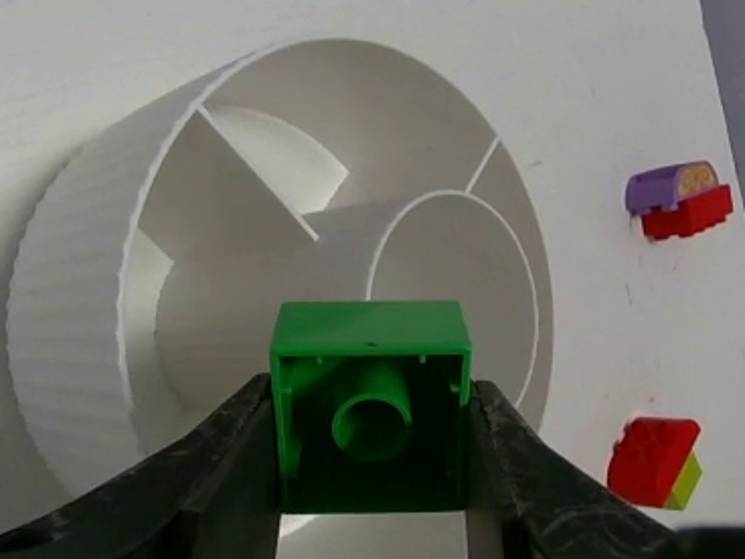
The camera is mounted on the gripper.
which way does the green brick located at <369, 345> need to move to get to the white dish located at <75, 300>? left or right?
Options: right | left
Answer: left
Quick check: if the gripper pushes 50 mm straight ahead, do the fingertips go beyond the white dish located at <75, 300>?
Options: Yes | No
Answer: Yes
